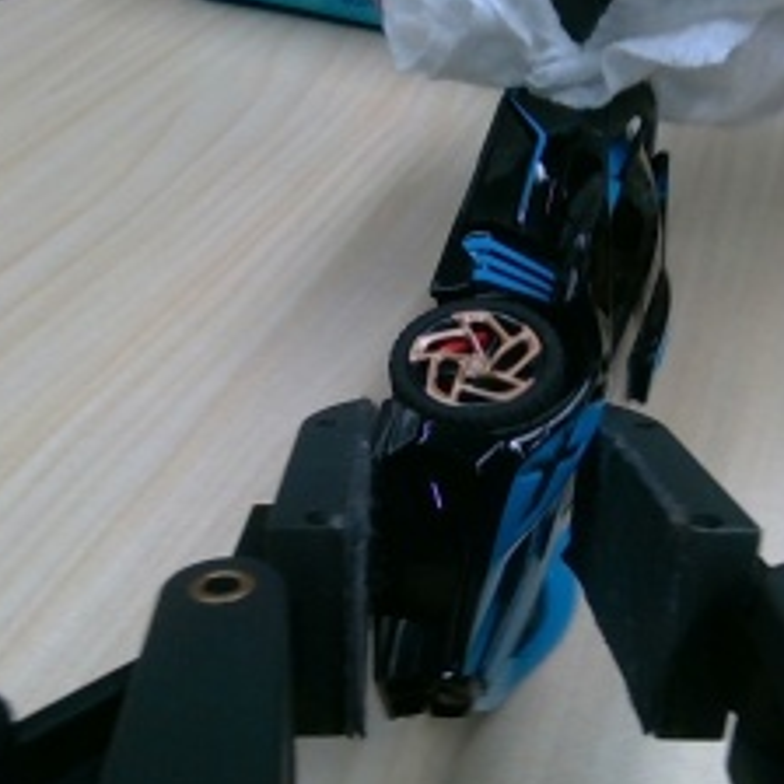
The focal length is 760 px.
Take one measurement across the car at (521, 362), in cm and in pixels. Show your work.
Actual size ~ 9.2 cm
Edge pixels: (401, 714), (612, 98)
Size in the image = sqrt((612 - 401)**2 + (714 - 98)**2) = 651 px
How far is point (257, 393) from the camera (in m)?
0.178
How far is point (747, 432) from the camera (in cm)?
17.2
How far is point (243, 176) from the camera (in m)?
0.233
